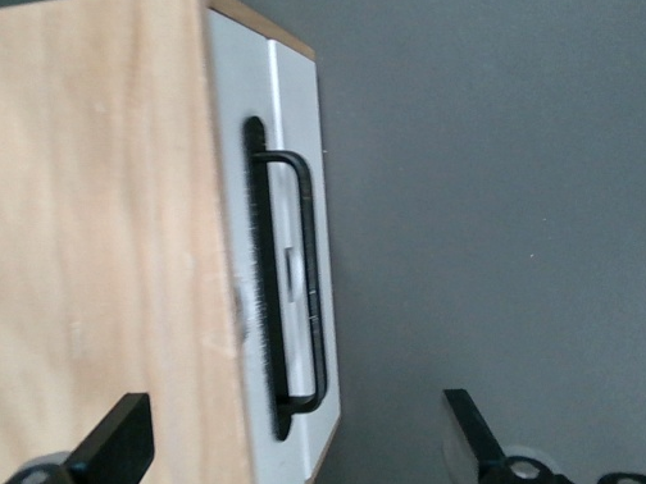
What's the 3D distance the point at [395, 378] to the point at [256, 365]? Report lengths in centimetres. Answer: About 21.5 cm
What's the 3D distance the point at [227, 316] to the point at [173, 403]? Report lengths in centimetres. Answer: About 6.6 cm
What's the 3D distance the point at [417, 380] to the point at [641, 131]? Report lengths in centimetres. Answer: About 28.1 cm
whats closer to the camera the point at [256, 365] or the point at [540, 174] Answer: The point at [256, 365]
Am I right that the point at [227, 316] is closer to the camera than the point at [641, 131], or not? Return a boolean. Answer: True
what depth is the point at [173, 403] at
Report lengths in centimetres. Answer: About 28.2 cm
